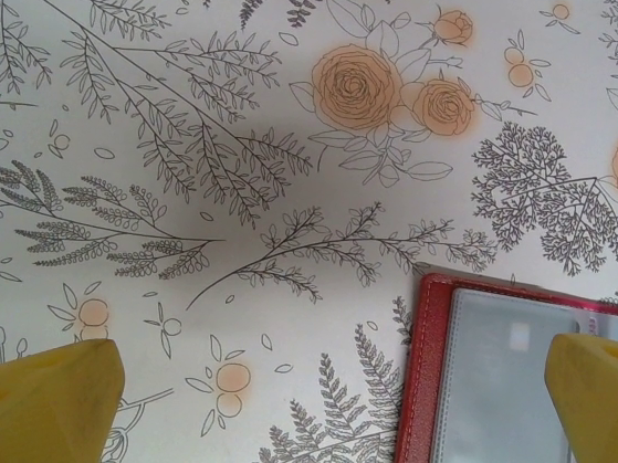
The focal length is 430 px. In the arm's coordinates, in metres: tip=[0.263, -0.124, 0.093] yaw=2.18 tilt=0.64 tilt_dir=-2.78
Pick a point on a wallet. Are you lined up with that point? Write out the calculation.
Wallet: at (475, 407)
Going straight down, the gripper lands at: (297, 318)
Error right in the picture ≈ 0.073 m
Error up in the picture ≈ -0.037 m
Picture right, in the arm's axes = (cos(yaw), sin(yaw)) = (cos(2.18), sin(2.18)) = (-0.572, 0.820)
Picture up, in the arm's axes = (-sin(yaw), cos(yaw)) = (-0.820, -0.572)
Move = error right * picture right + error up * picture up = 0.073 * (-0.572, 0.820) + (-0.037) * (-0.820, -0.572) = (-0.011, 0.081) m
Goal = tip + move = (0.263, -0.124) + (-0.011, 0.081) = (0.252, -0.043) m
Length of the move = sqrt((-0.011)^2 + 0.081^2) = 0.082 m
Lined up (within 0.02 m)? 0.082 >= 0.02, so no
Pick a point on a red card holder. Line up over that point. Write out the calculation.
Red card holder: at (425, 368)
Going straight down, the gripper lands at: (297, 318)
Error right in the picture ≈ 0.050 m
Error up in the picture ≈ -0.020 m
Picture right, in the arm's axes = (cos(yaw), sin(yaw)) = (cos(2.18), sin(2.18)) = (-0.572, 0.820)
Picture up, in the arm's axes = (-sin(yaw), cos(yaw)) = (-0.820, -0.572)
Move = error right * picture right + error up * picture up = 0.050 * (-0.572, 0.820) + (-0.020) * (-0.820, -0.572) = (-0.012, 0.052) m
Goal = tip + move = (0.263, -0.124) + (-0.012, 0.052) = (0.251, -0.072) m
Length of the move = sqrt((-0.012)^2 + 0.052^2) = 0.053 m
Lined up before moving (within 0.02 m)? 0.053 >= 0.02, so no
